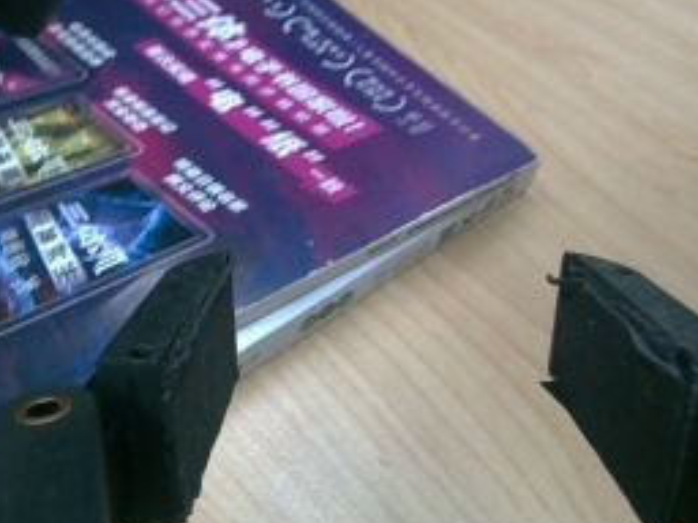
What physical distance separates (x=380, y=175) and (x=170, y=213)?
0.226ft

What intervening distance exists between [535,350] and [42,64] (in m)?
0.203

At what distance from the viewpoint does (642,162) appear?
262 mm

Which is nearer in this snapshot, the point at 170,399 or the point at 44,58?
the point at 170,399

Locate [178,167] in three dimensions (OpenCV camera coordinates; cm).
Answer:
(-5.5, -3.0, 19.0)

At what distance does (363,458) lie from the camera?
0.163 meters

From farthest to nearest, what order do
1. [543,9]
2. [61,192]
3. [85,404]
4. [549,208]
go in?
[543,9]
[549,208]
[61,192]
[85,404]

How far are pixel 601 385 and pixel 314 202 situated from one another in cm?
11.7

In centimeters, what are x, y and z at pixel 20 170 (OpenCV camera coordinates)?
(-10.2, -2.8, 18.1)

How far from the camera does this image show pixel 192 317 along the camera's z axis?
81 millimetres

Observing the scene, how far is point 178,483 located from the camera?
0.071 m

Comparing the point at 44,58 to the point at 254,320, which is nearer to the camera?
the point at 254,320

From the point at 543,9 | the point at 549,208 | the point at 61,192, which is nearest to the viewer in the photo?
the point at 61,192

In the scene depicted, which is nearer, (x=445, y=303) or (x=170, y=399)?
(x=170, y=399)

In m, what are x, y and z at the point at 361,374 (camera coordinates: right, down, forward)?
(0.004, 0.034, 0.179)

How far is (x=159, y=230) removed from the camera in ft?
0.567

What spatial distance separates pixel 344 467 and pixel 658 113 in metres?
0.237

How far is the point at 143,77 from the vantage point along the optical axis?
0.717 feet

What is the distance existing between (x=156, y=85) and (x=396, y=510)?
0.166 meters

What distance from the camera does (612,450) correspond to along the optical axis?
85 mm

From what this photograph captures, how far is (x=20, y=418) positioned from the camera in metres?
0.064

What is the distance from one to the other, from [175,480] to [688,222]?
0.771ft

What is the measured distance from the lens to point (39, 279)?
156 mm
